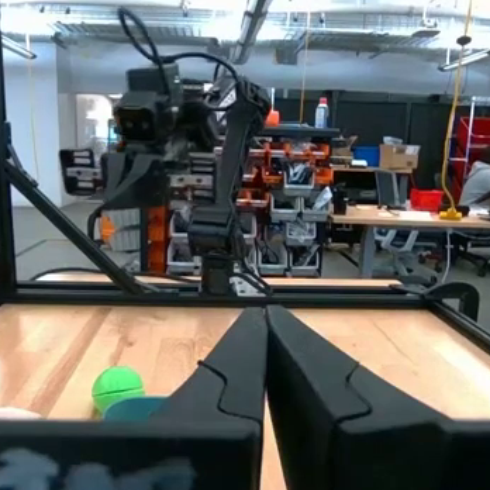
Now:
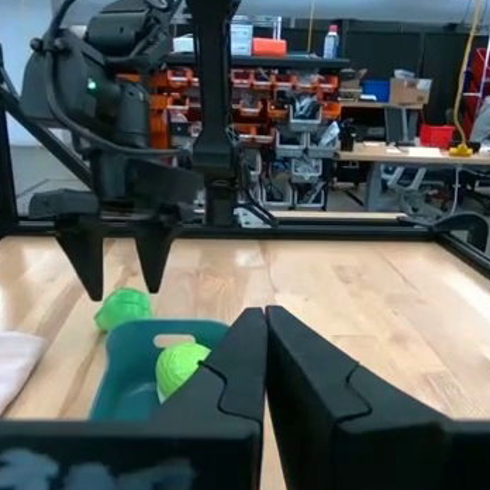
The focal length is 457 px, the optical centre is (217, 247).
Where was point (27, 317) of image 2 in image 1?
[22, 391]
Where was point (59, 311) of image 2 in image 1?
[55, 384]
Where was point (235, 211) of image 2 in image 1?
[231, 280]
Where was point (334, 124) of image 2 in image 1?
[327, 189]
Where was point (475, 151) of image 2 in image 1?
[464, 214]
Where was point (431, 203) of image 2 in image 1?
[425, 264]
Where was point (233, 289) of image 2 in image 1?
hidden
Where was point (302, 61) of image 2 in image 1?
[294, 130]
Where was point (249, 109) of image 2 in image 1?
[245, 174]
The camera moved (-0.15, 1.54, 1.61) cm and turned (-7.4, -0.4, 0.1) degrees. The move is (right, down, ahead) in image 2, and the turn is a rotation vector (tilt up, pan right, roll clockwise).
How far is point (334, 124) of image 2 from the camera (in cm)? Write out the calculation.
In image 1: (327, 189)
Lens distortion: small
Corrected for the turn = (327, 189) rotated by (7.4, 0.4, -0.1) degrees = (333, 127)
Disparity in y = 127 − 124 = 3 px, too small to triangulate
Depth by eye ≈ 221.8 cm
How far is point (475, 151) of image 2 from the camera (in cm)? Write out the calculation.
In image 1: (464, 214)
Lens distortion: small
Corrected for the turn = (464, 214) rotated by (7.4, 0.4, -0.1) degrees = (473, 153)
Disparity in x = 473 − 475 = -2 px, too small to triangulate
Depth by eye ≈ 243.2 cm
